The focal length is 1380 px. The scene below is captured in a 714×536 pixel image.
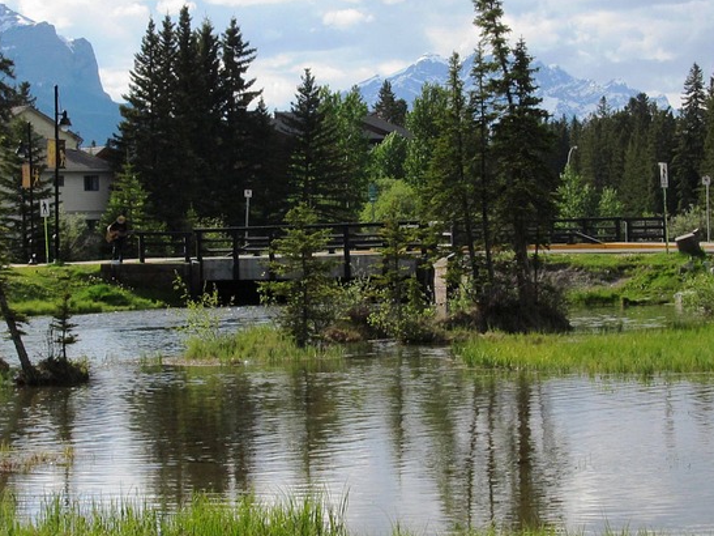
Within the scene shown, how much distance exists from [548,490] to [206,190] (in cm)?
6487

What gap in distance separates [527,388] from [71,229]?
165 ft

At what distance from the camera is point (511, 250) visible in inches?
1536

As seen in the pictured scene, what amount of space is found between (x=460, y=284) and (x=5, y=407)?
1546 centimetres

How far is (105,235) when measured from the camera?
2949 inches

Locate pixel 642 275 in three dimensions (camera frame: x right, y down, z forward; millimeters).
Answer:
(10280, 259, 49659)

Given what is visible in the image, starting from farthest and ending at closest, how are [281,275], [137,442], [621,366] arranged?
[281,275], [621,366], [137,442]

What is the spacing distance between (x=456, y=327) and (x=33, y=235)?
124 ft

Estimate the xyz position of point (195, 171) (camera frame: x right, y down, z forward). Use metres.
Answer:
(-9.18, -5.44, 78.18)

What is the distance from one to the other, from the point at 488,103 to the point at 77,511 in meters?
23.8

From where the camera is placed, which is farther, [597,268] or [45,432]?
[597,268]

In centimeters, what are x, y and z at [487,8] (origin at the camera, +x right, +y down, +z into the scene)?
(329, -653, 3475)

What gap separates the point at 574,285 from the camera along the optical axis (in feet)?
159

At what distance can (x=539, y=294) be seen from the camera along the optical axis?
35782 millimetres

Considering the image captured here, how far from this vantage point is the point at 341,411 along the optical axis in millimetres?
22334

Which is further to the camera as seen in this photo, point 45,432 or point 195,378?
point 195,378

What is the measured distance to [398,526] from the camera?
1217 cm

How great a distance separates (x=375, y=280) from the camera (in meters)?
36.0

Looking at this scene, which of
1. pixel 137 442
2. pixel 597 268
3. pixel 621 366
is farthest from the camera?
pixel 597 268

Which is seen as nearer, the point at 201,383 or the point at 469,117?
the point at 201,383

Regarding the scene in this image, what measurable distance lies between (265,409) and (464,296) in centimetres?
1421

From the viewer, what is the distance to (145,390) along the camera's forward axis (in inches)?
1032

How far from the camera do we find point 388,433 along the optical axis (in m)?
19.7
